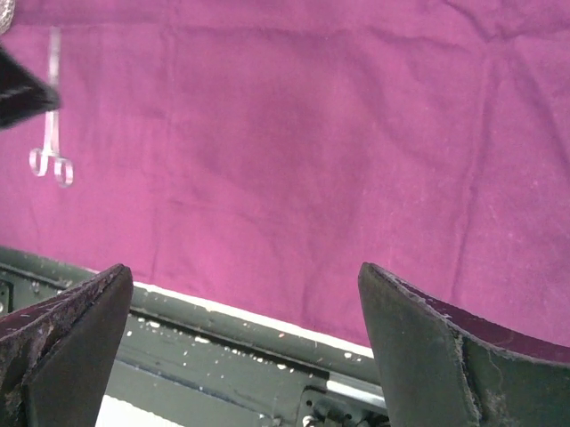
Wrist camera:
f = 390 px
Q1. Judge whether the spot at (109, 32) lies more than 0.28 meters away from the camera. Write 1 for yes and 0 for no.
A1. 1

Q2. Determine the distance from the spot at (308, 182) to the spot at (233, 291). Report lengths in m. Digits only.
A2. 0.142

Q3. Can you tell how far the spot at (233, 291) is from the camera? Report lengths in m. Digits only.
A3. 0.412

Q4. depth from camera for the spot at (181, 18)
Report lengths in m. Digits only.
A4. 0.393

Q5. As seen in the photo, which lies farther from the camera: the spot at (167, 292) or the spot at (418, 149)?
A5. spot at (167, 292)

